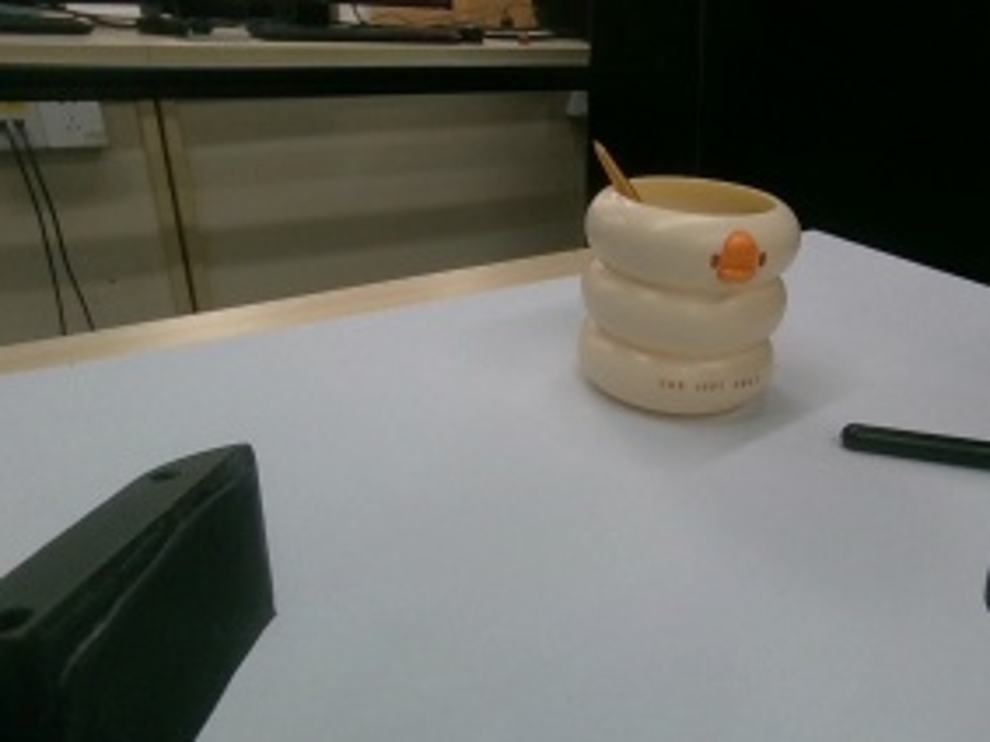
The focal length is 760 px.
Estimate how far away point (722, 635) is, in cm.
24.9
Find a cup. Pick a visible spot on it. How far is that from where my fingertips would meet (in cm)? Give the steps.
Where the fingertips would meet: at (617, 471), depth ≈ 11.4 cm
Cup: at (694, 246), depth ≈ 33.1 cm
Forward = object depth − fingertip depth = 33.1 − 11.4 = 21.7 cm
Right of the fingertips ≈ 5.2 cm
Down from the fingertips ≈ -8.4 cm
Total distance = √(forward² + right² + down²) = √(21.7² + 5.2² + (-8.4)²) = 23.8 cm
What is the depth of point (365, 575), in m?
0.264
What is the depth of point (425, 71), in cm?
120.4
